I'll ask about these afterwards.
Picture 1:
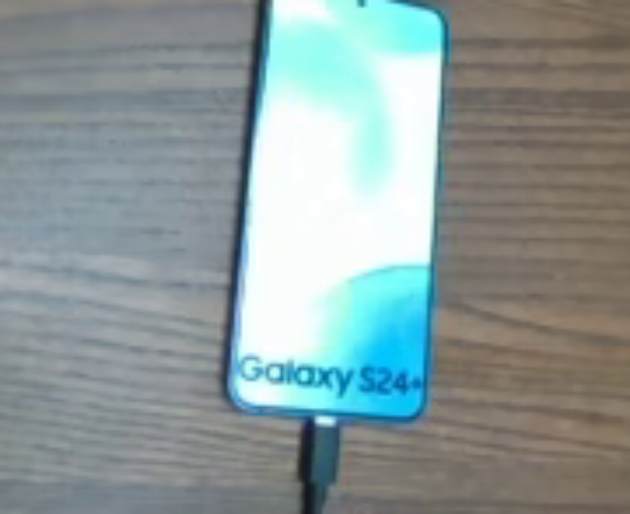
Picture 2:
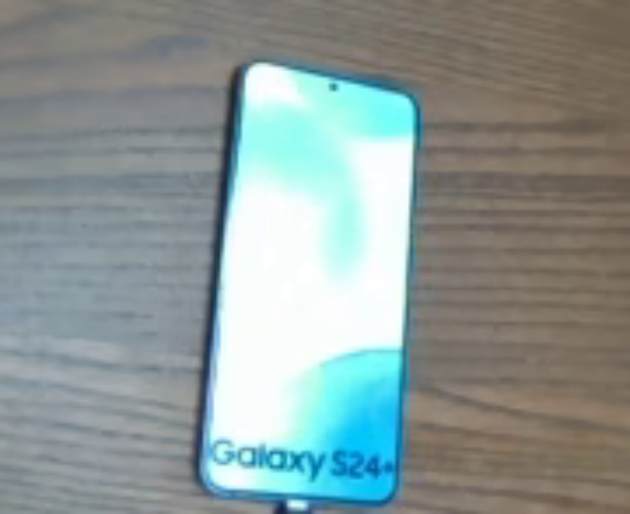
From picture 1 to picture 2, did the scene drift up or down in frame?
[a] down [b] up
[a]
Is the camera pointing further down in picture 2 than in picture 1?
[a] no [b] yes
[a]
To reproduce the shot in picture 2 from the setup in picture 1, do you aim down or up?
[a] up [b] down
[a]
